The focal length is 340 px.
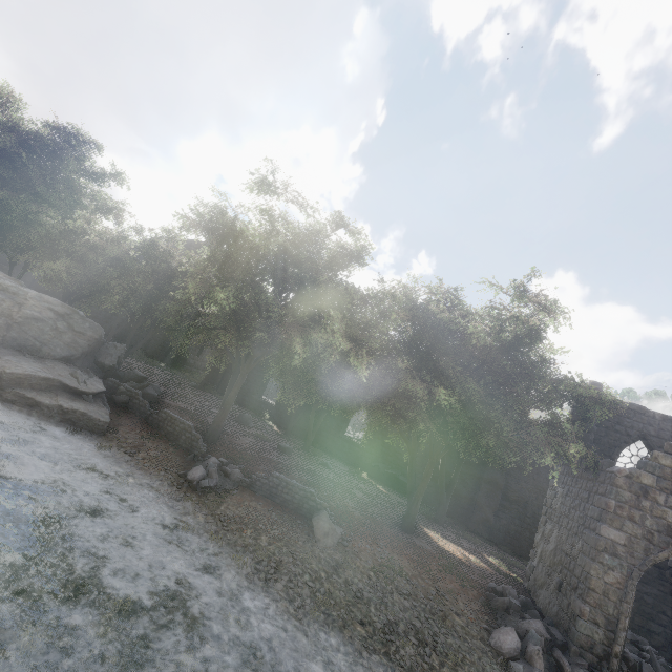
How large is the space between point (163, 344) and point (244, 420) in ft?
53.1

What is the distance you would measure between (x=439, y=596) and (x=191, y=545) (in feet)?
27.2

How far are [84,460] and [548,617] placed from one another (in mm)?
17026

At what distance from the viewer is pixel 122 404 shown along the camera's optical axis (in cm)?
1490

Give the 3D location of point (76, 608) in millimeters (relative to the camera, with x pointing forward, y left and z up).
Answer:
(6590, 5097, -5344)

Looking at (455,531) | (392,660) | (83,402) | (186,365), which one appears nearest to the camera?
(392,660)

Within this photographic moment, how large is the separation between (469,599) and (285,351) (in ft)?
36.7

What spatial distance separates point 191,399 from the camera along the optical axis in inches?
826

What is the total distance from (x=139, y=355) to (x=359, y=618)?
2665cm

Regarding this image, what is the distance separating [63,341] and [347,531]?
14.6m

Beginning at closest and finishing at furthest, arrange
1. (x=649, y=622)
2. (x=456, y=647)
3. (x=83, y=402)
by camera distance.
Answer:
(x=456, y=647) → (x=83, y=402) → (x=649, y=622)

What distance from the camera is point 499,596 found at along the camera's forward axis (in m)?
12.7

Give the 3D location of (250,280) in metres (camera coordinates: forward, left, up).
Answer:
(15.13, 3.85, 2.48)

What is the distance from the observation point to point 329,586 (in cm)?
977

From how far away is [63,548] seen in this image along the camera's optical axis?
25.5 ft

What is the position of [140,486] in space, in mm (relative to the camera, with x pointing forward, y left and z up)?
(10727, 6252, -4810)

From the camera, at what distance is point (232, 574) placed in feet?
29.0

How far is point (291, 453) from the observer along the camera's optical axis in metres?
19.1

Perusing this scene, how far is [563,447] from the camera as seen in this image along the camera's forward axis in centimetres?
1193

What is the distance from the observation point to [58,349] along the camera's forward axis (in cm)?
1475

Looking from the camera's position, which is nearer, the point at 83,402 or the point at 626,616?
the point at 626,616

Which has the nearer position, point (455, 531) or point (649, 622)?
point (649, 622)
